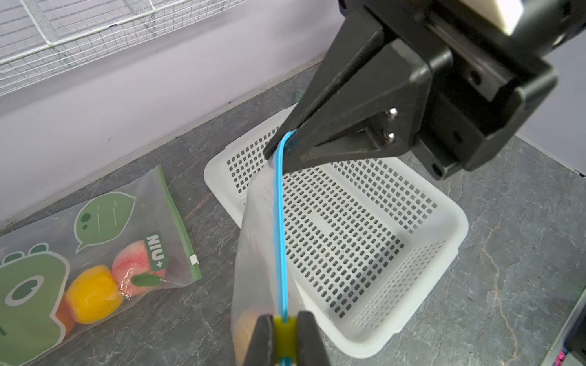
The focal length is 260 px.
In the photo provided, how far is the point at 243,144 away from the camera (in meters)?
0.464

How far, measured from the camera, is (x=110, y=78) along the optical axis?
0.484 metres

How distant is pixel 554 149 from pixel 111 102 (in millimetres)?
940

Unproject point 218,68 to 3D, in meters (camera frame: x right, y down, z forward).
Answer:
(-0.177, -0.254, 0.616)

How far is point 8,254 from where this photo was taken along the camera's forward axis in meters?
0.391

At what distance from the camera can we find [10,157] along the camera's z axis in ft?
1.473

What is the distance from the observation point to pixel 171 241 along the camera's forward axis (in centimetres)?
41.4

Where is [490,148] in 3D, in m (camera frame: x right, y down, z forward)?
(0.077, -0.013, 0.108)

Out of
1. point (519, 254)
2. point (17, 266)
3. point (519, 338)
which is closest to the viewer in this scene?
point (17, 266)

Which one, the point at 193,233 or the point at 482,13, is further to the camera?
the point at 193,233

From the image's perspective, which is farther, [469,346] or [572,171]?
[572,171]

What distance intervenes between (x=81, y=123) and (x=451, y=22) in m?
0.618

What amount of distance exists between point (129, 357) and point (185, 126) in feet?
1.503

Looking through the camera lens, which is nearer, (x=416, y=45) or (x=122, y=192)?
(x=416, y=45)

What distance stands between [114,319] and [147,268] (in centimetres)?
10.6

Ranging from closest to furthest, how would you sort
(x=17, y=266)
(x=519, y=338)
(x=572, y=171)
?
1. (x=17, y=266)
2. (x=519, y=338)
3. (x=572, y=171)

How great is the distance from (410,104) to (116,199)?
52.2 centimetres

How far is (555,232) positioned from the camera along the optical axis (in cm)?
50.9

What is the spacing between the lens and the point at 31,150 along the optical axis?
46.7cm

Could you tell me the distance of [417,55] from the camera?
98 mm

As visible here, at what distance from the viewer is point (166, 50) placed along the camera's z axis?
51.8cm

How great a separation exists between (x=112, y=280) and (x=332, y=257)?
0.345 m

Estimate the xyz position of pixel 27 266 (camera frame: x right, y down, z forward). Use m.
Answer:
(-0.400, 0.118, 0.377)
